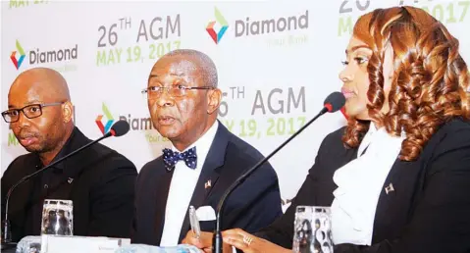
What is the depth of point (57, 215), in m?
3.201
